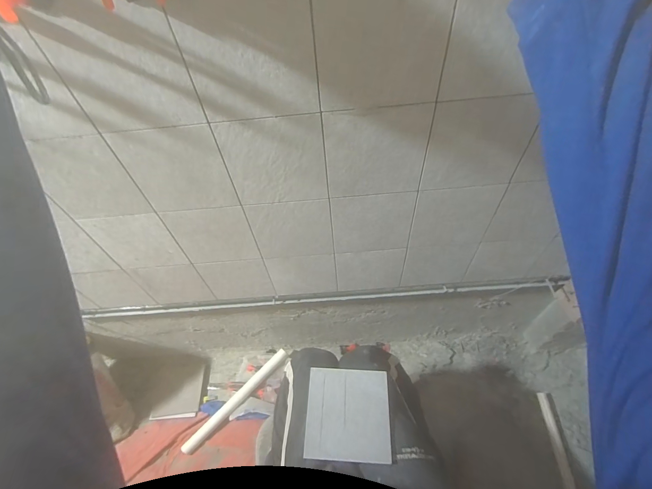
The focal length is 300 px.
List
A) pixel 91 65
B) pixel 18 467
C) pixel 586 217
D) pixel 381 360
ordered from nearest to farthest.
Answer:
pixel 18 467
pixel 586 217
pixel 91 65
pixel 381 360

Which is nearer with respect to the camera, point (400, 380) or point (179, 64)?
point (179, 64)

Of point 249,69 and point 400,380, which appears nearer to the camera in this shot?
point 249,69

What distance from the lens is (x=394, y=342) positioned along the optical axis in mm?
1013

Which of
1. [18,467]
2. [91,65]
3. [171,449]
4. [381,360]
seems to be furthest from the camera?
[171,449]

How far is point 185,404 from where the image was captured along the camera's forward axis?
94.6 centimetres

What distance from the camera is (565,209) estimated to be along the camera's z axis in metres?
0.234

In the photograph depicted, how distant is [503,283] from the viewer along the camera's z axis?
74.5 centimetres

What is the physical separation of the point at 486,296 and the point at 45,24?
0.958 meters

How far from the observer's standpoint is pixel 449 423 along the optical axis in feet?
2.837

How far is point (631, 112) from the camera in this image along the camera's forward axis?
0.626 ft

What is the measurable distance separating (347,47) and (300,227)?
302mm

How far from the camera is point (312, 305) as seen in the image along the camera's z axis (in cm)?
81.9

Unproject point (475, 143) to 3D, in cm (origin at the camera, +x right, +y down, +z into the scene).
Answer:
(21.7, -14.6, 43.8)

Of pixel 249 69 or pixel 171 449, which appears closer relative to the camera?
pixel 249 69

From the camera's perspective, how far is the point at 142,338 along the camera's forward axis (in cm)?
93.4

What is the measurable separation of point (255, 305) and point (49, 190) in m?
0.474

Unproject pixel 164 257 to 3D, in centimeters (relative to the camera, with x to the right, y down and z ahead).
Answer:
(-32.6, 2.6, 60.9)

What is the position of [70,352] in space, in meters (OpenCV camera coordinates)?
(-0.171, 0.072, 0.202)

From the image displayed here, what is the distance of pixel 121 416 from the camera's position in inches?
36.18

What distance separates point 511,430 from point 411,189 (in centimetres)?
75.7

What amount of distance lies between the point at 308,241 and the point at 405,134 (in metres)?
0.267

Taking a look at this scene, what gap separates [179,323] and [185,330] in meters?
0.037
